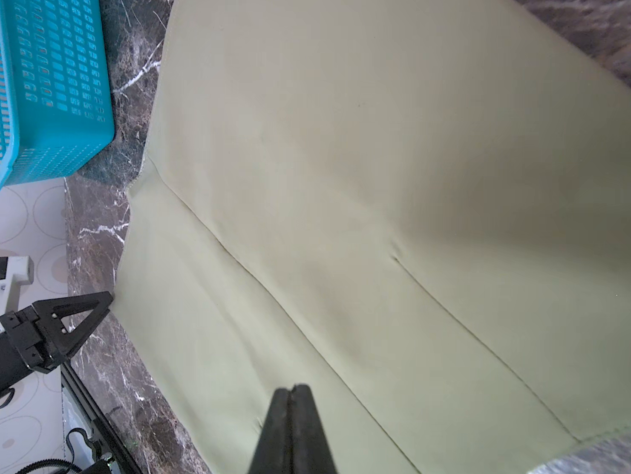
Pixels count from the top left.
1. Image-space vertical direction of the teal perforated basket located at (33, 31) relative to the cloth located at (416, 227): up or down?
up
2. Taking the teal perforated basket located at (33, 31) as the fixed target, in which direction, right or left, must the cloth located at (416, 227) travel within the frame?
left
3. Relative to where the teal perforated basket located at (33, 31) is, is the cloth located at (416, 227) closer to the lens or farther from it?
closer
